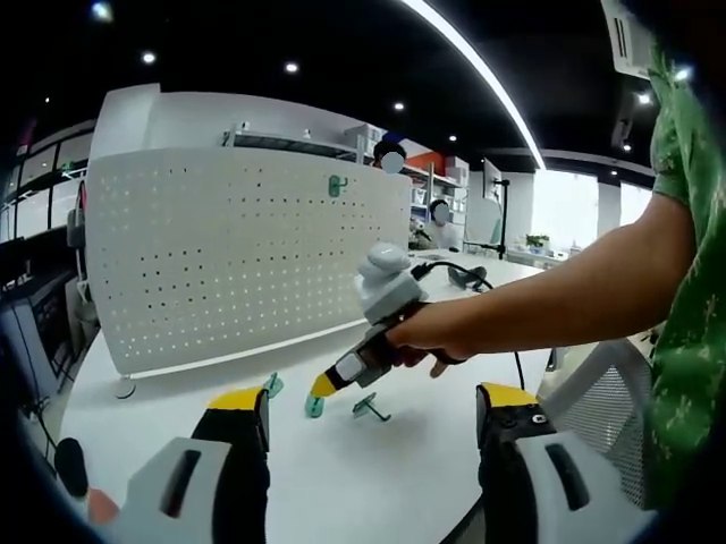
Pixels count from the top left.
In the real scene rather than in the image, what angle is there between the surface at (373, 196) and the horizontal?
90°

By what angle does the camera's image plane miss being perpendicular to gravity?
77°

